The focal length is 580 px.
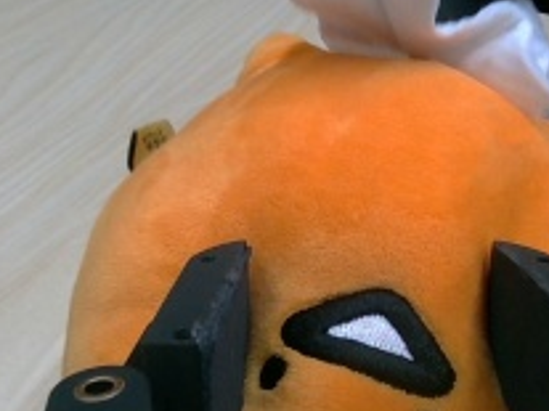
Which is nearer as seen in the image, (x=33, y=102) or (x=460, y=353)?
(x=460, y=353)

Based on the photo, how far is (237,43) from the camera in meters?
0.365

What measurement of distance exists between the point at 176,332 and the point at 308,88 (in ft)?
0.181

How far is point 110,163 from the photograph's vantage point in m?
0.266

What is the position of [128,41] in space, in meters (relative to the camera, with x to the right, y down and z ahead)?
(-0.087, -0.099, 0.363)

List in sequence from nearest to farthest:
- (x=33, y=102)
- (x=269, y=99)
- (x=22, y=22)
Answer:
(x=269, y=99)
(x=33, y=102)
(x=22, y=22)

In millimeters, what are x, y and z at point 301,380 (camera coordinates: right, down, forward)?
(4, 26, 84)

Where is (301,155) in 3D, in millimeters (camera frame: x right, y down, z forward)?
(5, -8, 96)

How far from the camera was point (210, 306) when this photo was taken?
0.074 m

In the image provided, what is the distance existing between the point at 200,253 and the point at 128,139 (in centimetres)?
20.1

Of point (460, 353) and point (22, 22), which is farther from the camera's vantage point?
point (22, 22)

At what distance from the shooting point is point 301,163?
9.6 cm

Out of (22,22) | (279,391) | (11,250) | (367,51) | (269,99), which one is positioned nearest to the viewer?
(279,391)

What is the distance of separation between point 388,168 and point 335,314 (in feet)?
0.083

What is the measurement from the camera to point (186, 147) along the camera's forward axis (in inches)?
4.21

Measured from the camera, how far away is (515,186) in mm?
97

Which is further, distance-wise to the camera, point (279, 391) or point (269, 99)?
point (269, 99)

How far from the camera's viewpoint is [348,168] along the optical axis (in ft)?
0.309

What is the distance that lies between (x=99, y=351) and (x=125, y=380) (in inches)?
1.08

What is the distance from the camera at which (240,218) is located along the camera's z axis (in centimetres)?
9.6

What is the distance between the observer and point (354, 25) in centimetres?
12.8

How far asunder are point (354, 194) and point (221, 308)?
0.101 feet

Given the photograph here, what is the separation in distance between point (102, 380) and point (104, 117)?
0.247m
